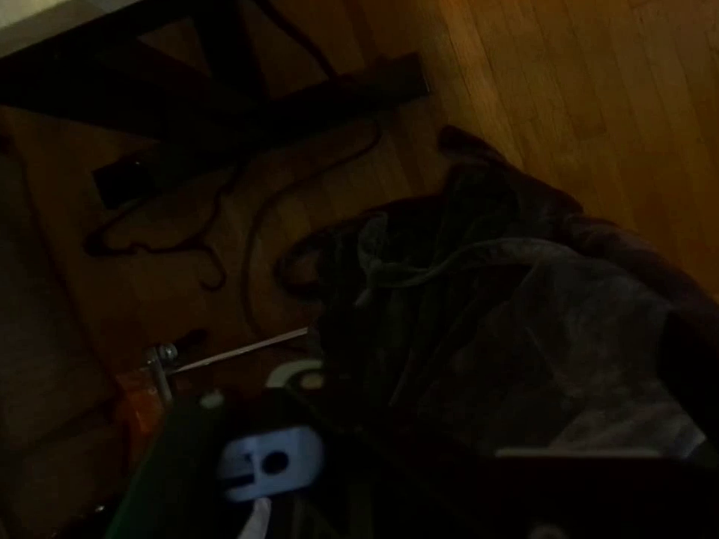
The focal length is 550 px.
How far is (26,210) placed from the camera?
3.962 ft

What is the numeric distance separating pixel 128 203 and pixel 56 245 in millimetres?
192

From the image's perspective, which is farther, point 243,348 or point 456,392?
point 243,348

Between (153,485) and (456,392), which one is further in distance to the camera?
(456,392)

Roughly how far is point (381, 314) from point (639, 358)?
0.497 m

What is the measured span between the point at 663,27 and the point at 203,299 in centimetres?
107.2

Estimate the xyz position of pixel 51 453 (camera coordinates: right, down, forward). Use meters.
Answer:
(-0.558, 0.336, 1.059)

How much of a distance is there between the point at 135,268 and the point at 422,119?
26.79 inches

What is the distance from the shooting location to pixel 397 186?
1102 mm

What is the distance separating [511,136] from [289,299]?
56.0 centimetres

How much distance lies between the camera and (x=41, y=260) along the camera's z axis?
1190 mm

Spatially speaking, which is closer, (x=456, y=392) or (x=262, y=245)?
(x=456, y=392)

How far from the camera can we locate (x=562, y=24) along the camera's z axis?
1041 mm

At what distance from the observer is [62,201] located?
1.223 metres

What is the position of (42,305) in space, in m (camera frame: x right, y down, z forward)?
(-0.623, 0.072, 1.150)

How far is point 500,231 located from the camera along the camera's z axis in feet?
3.079

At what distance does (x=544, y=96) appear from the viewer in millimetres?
1059

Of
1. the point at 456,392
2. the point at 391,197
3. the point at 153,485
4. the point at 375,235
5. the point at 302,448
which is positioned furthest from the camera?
the point at 391,197

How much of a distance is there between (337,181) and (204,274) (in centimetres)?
34.3

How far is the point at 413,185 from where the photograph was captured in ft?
3.597

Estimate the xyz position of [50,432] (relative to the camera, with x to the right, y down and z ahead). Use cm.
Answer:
(-56.7, 30.2, 107.3)

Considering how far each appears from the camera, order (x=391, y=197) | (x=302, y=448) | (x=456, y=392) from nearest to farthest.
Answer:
(x=302, y=448), (x=456, y=392), (x=391, y=197)

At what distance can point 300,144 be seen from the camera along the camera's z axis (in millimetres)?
1123
